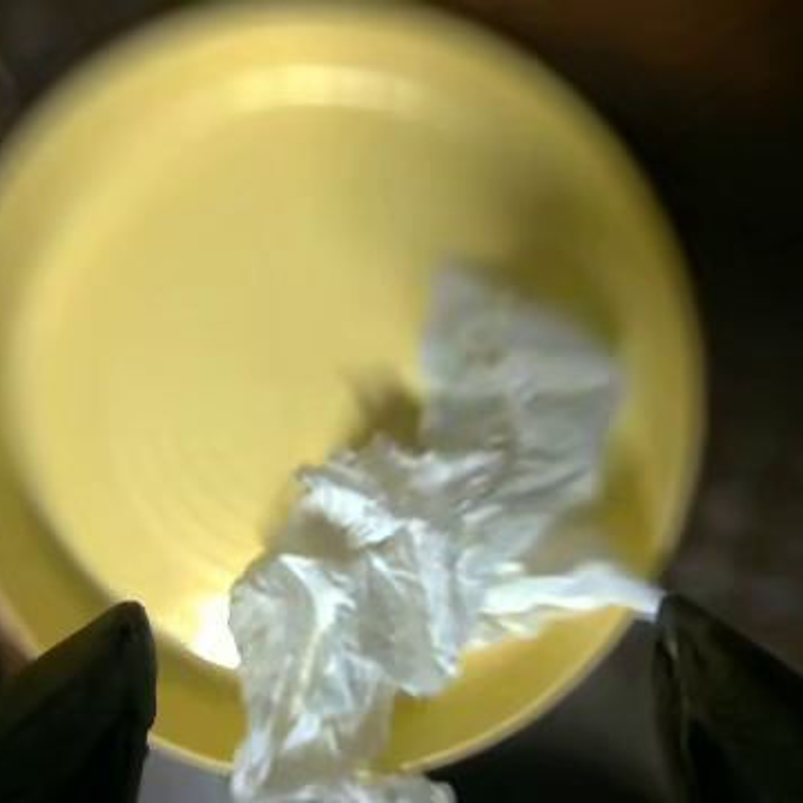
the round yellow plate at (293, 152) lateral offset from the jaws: left 25 millimetres
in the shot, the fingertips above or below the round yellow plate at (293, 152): below
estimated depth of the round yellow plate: 183 millimetres
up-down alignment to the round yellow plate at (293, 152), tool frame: up 52 millimetres
